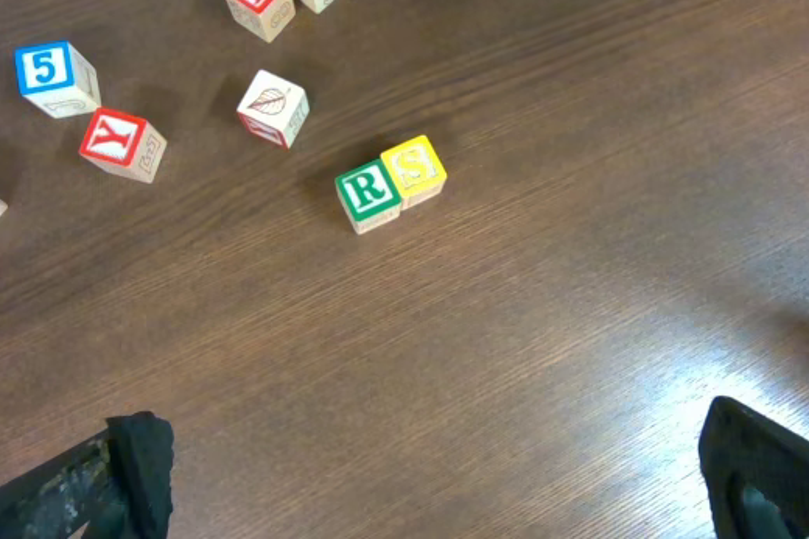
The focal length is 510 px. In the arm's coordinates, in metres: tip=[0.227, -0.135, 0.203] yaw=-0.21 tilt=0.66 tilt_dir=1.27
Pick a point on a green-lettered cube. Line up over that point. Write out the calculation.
Green-lettered cube: at (366, 189)
Where the gripper would land: (391, 386)
Gap right in the picture ≈ -0.018 m
Gap up in the picture ≈ 0.113 m
Picture right, in the arm's axes = (cos(yaw), sin(yaw)) = (cos(-0.21), sin(-0.21)) = (0.978, -0.208)
Picture up, in the arm's axes = (-sin(yaw), cos(yaw)) = (0.208, 0.978)
Move = gap right × picture right + gap up × picture up = -0.018 × (0.978, -0.208) + 0.113 × (0.208, 0.978) = (0.006, 0.114) m
Target = tip + move = (0.227, -0.135) + (0.006, 0.114) = (0.233, -0.021) m
Length of the move = √(0.006² + 0.114²) = 0.114 m
Lined up to begin with (within 0.02 m)? 0.114 ≥ 0.02, so no
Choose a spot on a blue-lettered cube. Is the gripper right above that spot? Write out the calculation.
Blue-lettered cube: at (55, 72)
Where the gripper would land: (391, 386)
Gap right in the picture ≈ -0.200 m
Gap up in the picture ≈ 0.175 m
Picture right, in the arm's axes = (cos(yaw), sin(yaw)) = (cos(-0.21), sin(-0.21)) = (0.978, -0.208)
Picture up, in the arm's axes = (-sin(yaw), cos(yaw)) = (0.208, 0.978)
Move = gap right × picture right + gap up × picture up = -0.200 × (0.978, -0.208) + 0.175 × (0.208, 0.978) = (-0.159, 0.213) m
Target = tip + move = (0.227, -0.135) + (-0.159, 0.213) = (0.068, 0.078) m
Length of the move = √((-0.159)² + 0.213²) = 0.266 m
Lined up (within 0.02 m)? 0.266 ≥ 0.02, so no
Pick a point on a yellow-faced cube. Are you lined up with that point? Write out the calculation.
Yellow-faced cube: at (417, 173)
Where the gripper would land: (391, 386)
Gap right in the picture ≈ 0.012 m
Gap up in the picture ≈ 0.123 m
Picture right, in the arm's axes = (cos(yaw), sin(yaw)) = (cos(-0.21), sin(-0.21)) = (0.978, -0.208)
Picture up, in the arm's axes = (-sin(yaw), cos(yaw)) = (0.208, 0.978)
Move = gap right × picture right + gap up × picture up = 0.012 × (0.978, -0.208) + 0.123 × (0.208, 0.978) = (0.037, 0.118) m
Target = tip + move = (0.227, -0.135) + (0.037, 0.118) = (0.264, -0.017) m
Length of the move = √(0.037² + 0.118²) = 0.124 m
Lined up (within 0.02 m)? 0.124 ≥ 0.02, so no
